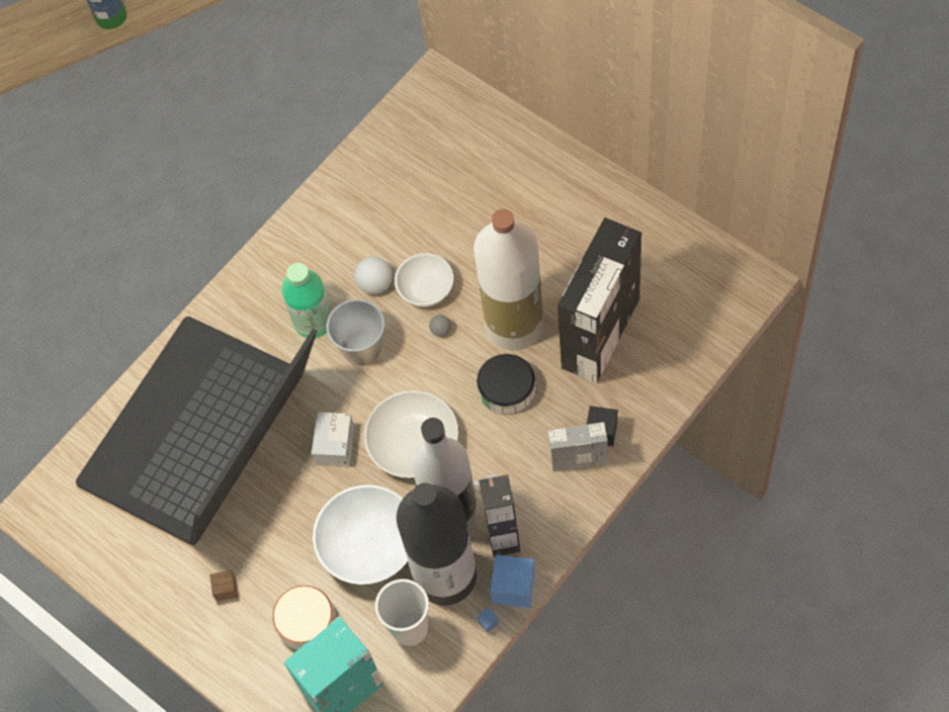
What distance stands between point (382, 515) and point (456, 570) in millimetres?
205

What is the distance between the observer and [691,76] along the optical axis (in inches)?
93.89

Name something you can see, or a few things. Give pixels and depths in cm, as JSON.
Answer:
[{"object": "bottle", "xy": [509, 282], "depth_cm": 241.0}, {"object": "laptop", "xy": [191, 428], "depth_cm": 256.8}]

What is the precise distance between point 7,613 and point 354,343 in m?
0.631

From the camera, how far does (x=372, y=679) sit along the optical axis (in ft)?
7.685

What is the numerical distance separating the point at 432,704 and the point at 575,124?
922 mm

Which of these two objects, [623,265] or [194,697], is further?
[194,697]

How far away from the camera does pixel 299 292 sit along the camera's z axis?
8.287 ft

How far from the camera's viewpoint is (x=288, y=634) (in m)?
2.397

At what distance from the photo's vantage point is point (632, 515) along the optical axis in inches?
134.84

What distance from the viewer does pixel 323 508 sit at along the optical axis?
2457 millimetres

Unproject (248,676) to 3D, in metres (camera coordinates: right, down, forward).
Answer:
(-0.310, 0.440, 2.411)

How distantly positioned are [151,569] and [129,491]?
121 mm

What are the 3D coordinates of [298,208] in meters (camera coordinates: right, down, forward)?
(-0.275, -0.230, 2.735)

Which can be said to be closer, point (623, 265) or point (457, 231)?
point (623, 265)

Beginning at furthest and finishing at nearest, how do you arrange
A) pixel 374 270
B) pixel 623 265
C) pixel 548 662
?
1. pixel 548 662
2. pixel 374 270
3. pixel 623 265

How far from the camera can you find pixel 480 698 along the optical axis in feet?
10.785

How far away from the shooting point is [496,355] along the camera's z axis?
2563 millimetres
